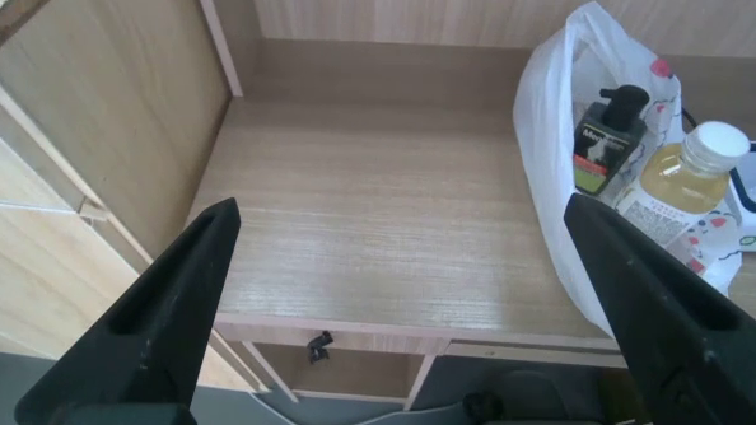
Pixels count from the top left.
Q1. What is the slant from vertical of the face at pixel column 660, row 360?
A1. 4°

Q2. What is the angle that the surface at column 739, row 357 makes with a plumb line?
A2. 68°

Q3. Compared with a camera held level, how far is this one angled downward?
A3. 55°

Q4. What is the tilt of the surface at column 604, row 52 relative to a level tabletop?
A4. 81°

